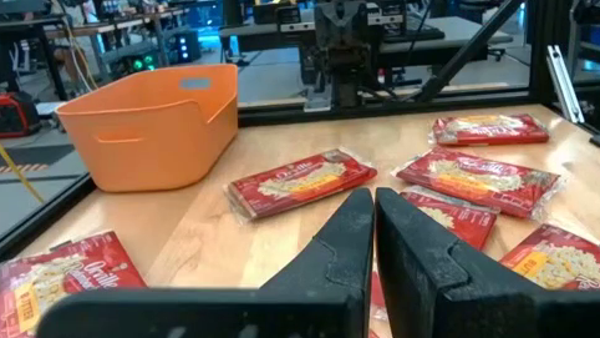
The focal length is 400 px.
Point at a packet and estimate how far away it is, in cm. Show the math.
Pixel: (509, 187)
Edge pixels: (403, 164), (548, 198)
Apparent size = √((548 - 403)² + (198 - 164)²) = 149 px
Physical size ≈ 17.3 cm
Distance = focal length · physical size / apparent size = 400 · 17.3 / 149 = 46.4 cm
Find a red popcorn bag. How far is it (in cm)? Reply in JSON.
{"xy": [86, 266], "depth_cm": 36.7}
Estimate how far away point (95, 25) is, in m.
4.160
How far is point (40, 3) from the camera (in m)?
3.763
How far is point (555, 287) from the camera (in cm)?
29.4
